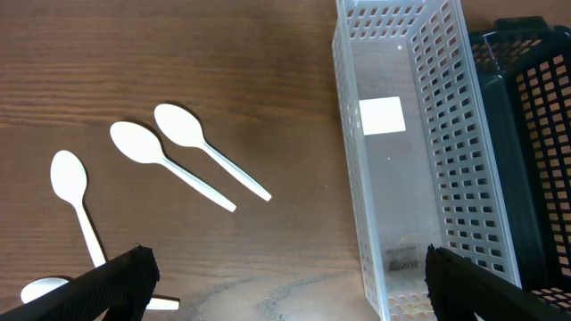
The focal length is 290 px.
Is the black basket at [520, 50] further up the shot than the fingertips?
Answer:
yes
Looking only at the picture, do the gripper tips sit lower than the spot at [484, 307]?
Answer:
no
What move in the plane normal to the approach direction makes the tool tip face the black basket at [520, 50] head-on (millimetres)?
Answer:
right 267, then up 41
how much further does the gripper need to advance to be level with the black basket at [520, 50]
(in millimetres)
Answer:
281
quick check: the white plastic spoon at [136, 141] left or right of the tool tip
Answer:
left
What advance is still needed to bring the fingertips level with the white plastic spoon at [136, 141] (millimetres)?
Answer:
242
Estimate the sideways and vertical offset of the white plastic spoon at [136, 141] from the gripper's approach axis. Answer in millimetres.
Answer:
left 177, then down 56
